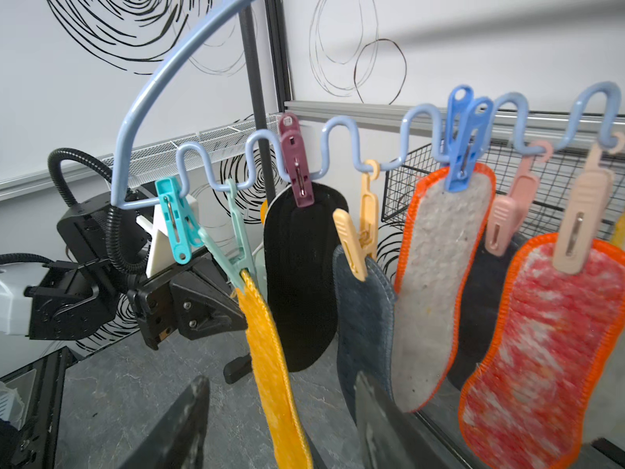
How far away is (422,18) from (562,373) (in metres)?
0.47

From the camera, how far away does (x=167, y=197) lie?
17.0cm

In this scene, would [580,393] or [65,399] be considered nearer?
[580,393]

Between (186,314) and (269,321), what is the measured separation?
0.336 feet

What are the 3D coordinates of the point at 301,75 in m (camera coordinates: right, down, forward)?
(-0.033, -0.391, 0.689)

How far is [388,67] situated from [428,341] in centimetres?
46.5

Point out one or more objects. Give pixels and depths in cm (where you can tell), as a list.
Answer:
- empty teal peg (174, 219): 17.4 cm
- mint-green plastic peg (240, 251)
- pale blue arched plastic hanger (156, 85)

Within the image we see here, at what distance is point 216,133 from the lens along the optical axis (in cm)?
64.7

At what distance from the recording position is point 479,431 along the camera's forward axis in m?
0.26

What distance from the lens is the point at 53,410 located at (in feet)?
1.54

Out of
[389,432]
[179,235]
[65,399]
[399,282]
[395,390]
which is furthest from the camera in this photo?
[65,399]

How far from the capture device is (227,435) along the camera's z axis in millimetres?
438

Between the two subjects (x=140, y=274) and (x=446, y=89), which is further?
(x=446, y=89)

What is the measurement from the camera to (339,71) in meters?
0.60

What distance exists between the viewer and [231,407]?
476 millimetres

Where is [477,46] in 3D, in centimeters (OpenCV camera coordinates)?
(23.0, -24.9, 40.0)

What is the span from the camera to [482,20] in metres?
0.38

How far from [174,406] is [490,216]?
0.710 feet
